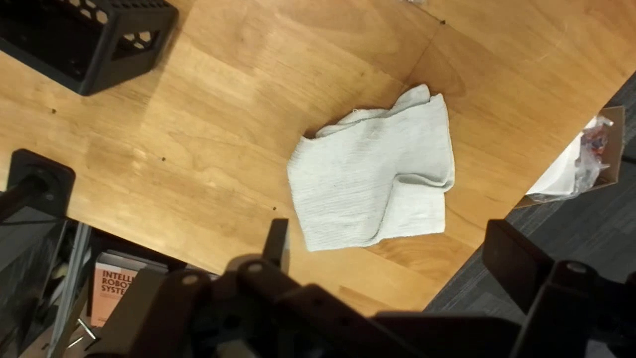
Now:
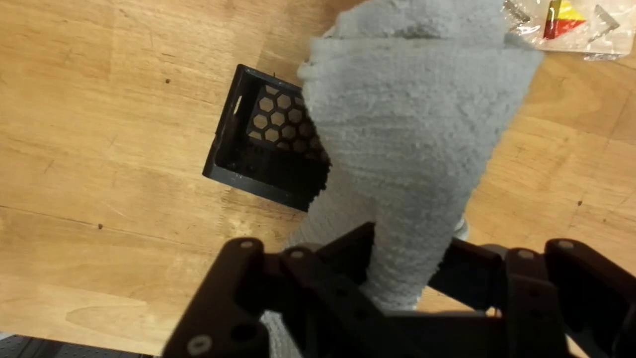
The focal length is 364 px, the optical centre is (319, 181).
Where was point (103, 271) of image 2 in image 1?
out of view
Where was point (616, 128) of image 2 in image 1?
[412, 74]
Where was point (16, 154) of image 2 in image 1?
out of view
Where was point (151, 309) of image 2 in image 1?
out of view
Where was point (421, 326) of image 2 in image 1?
on the gripper
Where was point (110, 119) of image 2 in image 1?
out of view
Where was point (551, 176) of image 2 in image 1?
[345, 106]
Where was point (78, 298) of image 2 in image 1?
out of view
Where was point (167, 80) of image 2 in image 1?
out of view
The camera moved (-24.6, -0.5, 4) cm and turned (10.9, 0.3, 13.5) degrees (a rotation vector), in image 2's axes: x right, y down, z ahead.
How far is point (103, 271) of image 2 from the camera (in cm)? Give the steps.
Match in image 1: out of view, so can't triangulate
Estimated depth ≈ 39.7 cm
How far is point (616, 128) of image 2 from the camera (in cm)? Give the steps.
Match in image 1: (412, 74)
Lens distortion: small
Corrected for the turn = (412, 74) rotated by (-10.9, -0.3, -13.5) degrees = (388, 128)
Disparity in x = 388 - 616 = -228 px
Pixels from centre = 388 - 319 = 69 px
Depth = (focal length * move right - pixels from centre * move ahead) / disparity = (364 * (-24.6) - 69 * 4) / (-228) = (-8954.4 - 276) / (-228) = -9230.4 / (-228) = 40.5 cm
